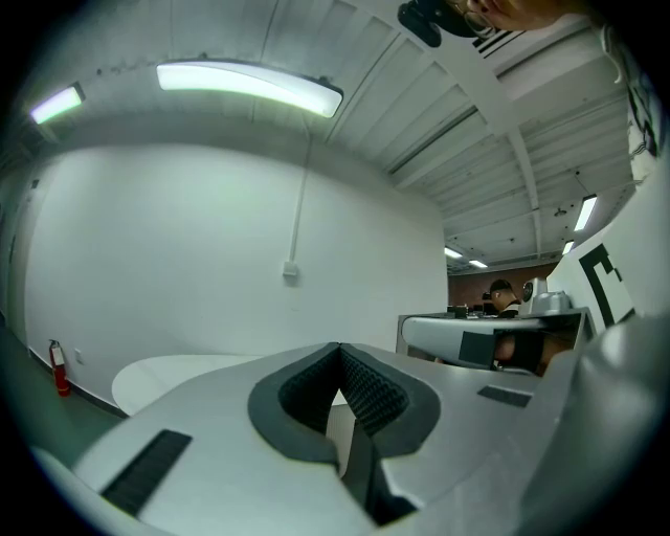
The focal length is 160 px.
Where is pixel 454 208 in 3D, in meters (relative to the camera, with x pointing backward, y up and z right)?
(-2.236, 1.008, 1.983)

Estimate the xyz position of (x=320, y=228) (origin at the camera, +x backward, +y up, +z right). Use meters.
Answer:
(-1.237, 0.315, -0.136)

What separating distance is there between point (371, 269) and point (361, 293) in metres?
0.243

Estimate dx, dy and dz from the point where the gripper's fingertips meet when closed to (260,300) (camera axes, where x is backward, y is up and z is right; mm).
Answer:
(-841, -160, -510)

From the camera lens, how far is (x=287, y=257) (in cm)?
107.9

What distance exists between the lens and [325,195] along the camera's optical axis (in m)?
1.304

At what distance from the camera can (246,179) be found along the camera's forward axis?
1004mm

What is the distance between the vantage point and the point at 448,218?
2.494 meters

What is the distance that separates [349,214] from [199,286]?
1281 millimetres

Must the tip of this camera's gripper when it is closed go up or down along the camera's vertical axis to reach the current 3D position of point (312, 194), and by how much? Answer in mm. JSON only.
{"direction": "up", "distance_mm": 676}

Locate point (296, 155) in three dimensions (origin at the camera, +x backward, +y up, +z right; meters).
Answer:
(-1.235, 1.025, -0.373)

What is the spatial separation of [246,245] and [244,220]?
0.598 ft

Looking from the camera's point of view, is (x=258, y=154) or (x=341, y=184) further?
(x=341, y=184)

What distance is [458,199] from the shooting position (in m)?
2.016

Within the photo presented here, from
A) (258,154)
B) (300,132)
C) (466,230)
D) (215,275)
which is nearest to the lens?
(215,275)

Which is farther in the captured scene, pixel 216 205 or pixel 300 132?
pixel 300 132

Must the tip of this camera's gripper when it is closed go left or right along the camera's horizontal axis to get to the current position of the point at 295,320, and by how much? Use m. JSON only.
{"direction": "left", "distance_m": 0.298}

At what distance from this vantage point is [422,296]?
170.4 centimetres

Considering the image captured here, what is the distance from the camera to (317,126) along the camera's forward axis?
4.199 ft

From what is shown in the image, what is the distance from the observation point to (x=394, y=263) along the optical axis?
1.560 m

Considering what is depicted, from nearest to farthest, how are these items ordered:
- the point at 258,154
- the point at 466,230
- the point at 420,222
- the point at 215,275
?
the point at 215,275, the point at 258,154, the point at 420,222, the point at 466,230

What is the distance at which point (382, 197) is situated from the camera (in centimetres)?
165.3

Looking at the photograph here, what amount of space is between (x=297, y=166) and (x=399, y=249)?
1288 millimetres

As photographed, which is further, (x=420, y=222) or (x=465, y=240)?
(x=465, y=240)

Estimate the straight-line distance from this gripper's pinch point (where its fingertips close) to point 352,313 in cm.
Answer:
118.6

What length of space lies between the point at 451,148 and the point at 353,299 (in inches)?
72.72

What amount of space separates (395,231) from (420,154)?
1003 millimetres
